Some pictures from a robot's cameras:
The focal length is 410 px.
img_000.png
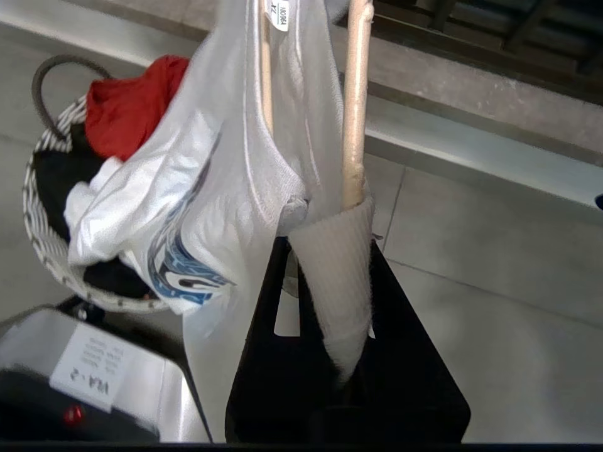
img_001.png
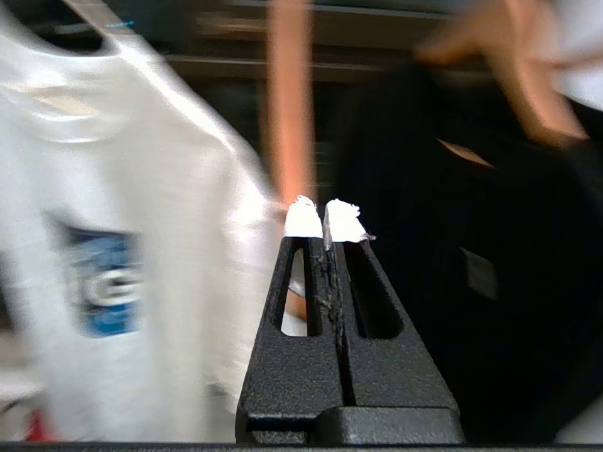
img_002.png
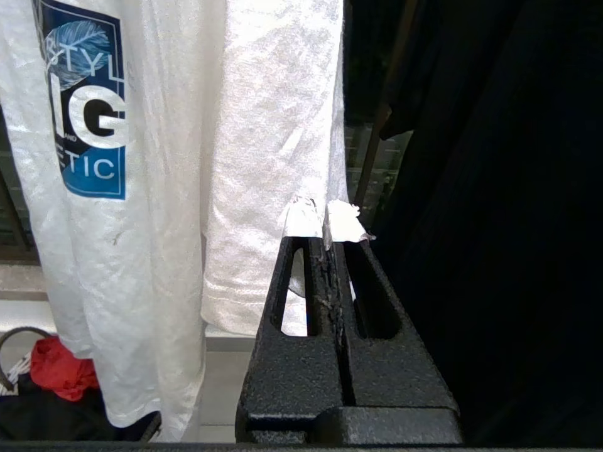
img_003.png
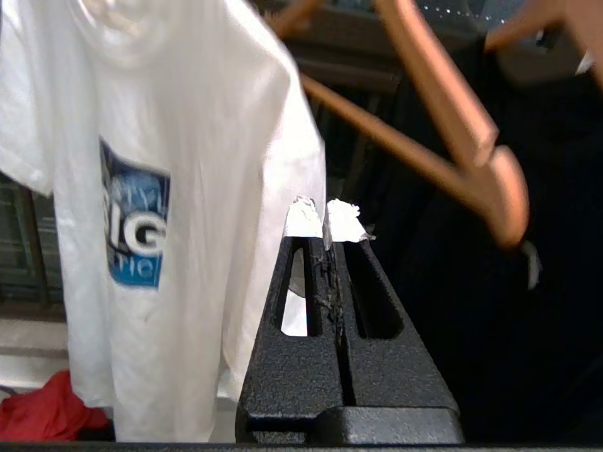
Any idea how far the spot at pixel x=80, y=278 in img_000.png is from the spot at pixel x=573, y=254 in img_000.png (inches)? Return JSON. {"answer_in": 44.5}
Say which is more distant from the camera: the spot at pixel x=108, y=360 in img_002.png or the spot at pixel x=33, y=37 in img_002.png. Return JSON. {"answer": "spot at pixel x=108, y=360 in img_002.png"}
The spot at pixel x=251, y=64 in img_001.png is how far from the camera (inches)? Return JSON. {"answer_in": 35.4}
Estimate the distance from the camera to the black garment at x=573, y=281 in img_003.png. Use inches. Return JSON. {"answer_in": 14.7}
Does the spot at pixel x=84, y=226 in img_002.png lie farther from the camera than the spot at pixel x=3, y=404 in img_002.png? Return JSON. {"answer": false}
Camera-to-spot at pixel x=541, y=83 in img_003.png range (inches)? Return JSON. {"answer_in": 16.0}
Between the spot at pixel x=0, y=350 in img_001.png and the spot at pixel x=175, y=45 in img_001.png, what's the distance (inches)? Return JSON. {"answer_in": 40.1}
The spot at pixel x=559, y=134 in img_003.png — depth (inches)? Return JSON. {"answer_in": 14.9}
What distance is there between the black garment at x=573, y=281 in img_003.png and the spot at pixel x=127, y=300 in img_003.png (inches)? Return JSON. {"answer_in": 16.9}
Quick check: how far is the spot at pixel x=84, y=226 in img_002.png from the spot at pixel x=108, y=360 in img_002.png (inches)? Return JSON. {"answer_in": 6.3}
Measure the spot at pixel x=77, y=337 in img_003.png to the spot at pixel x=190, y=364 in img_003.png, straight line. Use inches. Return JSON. {"answer_in": 10.9}
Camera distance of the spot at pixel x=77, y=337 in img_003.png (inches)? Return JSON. {"answer_in": 22.0}
